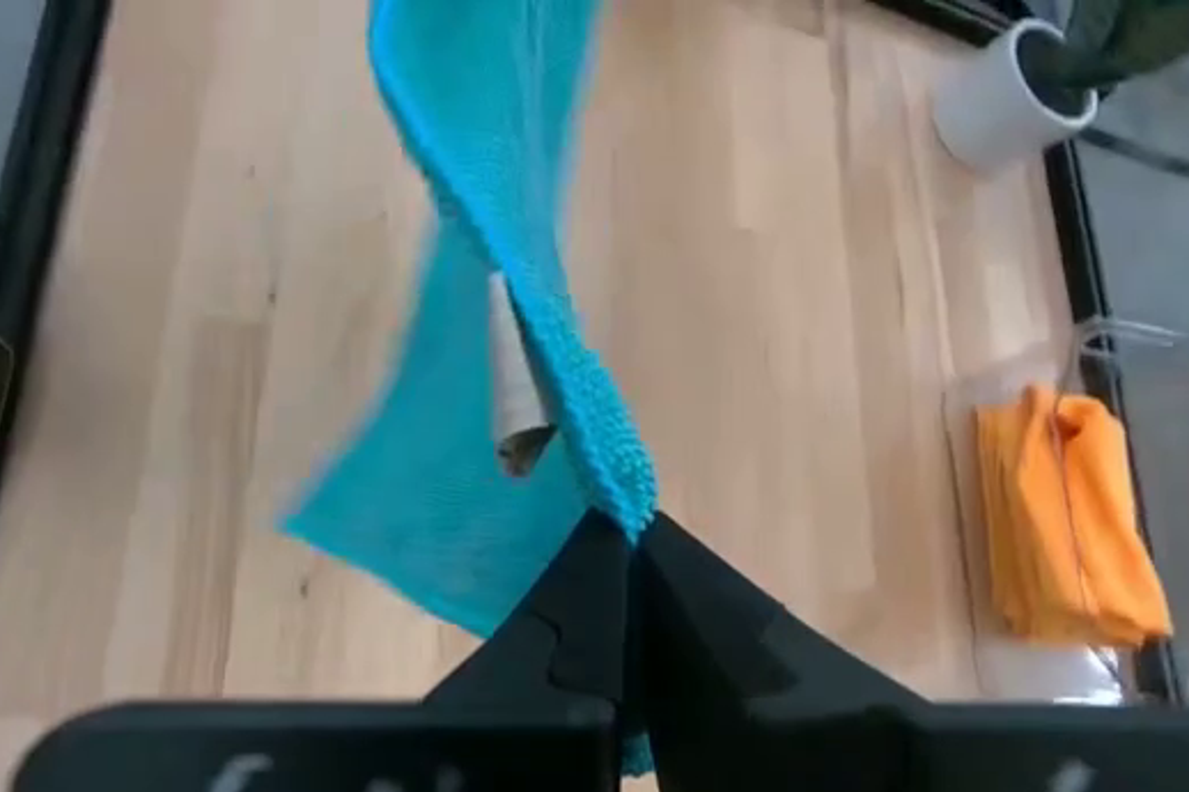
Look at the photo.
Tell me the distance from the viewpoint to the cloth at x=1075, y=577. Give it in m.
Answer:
Close to 0.443 metres.
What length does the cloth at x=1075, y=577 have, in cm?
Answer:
I'd guess 17.0 centimetres.
